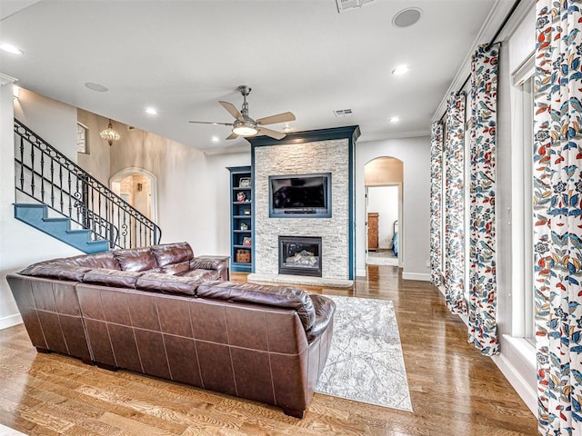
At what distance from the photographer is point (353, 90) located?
142 inches

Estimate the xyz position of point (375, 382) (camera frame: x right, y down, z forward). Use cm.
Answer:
(68, 134, 217)

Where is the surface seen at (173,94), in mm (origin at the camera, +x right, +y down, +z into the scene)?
(-1610, -1697, 3658)

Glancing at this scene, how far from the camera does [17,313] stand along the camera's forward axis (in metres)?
3.37

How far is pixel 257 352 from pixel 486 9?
3143 millimetres

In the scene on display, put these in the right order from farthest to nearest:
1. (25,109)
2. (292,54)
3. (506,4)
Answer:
(25,109), (292,54), (506,4)

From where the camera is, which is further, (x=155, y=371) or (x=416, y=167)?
(x=416, y=167)

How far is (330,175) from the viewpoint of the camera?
5.21 meters

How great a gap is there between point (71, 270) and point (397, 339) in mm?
3236

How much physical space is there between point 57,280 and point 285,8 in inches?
116

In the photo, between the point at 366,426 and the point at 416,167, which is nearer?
the point at 366,426

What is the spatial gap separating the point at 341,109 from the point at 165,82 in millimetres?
2531

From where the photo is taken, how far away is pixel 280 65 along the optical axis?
2.97 metres

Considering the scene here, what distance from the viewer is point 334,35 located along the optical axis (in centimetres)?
247

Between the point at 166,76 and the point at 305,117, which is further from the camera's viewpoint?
the point at 305,117

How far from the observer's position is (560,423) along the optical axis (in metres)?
1.30

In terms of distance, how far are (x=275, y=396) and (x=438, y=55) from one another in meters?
3.50

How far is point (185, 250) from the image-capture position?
4805 mm

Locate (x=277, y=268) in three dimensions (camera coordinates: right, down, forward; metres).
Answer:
(-0.28, 1.06, 5.61)

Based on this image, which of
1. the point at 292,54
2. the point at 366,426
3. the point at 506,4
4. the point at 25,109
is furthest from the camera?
the point at 25,109

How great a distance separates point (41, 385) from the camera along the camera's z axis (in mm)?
2129

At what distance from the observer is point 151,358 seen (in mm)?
2074

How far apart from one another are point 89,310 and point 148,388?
0.79 m
